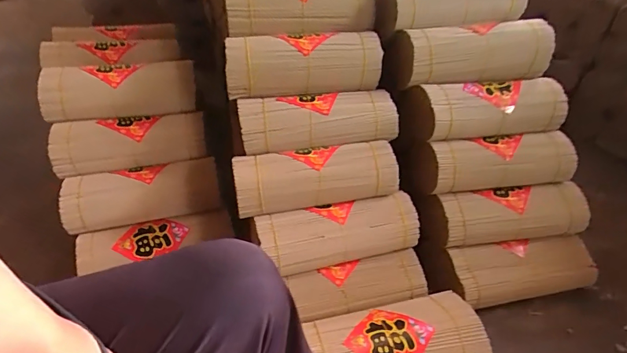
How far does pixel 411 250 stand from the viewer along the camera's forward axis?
78.7cm

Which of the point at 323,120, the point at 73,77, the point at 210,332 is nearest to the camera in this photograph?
the point at 210,332

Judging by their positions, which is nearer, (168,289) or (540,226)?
(168,289)

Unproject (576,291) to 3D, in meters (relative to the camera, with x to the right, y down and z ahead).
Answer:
(0.585, 0.257, 0.851)

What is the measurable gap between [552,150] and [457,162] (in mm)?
207

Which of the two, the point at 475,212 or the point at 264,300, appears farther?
the point at 475,212

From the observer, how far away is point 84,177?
0.83 m

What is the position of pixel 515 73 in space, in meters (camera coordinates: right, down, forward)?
(0.468, -0.240, 0.889)

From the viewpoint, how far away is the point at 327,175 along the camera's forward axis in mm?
758

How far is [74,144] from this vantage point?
0.83 metres

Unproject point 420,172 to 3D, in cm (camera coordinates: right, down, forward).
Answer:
(22.8, -0.8, 81.7)

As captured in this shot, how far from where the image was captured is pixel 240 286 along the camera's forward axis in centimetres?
30.0

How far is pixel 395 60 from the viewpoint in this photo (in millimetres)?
819

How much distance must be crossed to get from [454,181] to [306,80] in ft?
1.26

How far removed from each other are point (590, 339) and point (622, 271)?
1.279 ft

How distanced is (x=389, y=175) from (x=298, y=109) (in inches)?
9.09

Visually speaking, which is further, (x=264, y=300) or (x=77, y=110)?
(x=77, y=110)

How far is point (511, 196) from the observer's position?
32.79 inches

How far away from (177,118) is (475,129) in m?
0.67

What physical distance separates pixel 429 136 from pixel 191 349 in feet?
2.17

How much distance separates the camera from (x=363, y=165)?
76.5 centimetres

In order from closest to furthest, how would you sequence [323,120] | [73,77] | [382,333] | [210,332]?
[210,332] < [382,333] < [323,120] < [73,77]

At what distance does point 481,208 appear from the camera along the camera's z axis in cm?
82.5
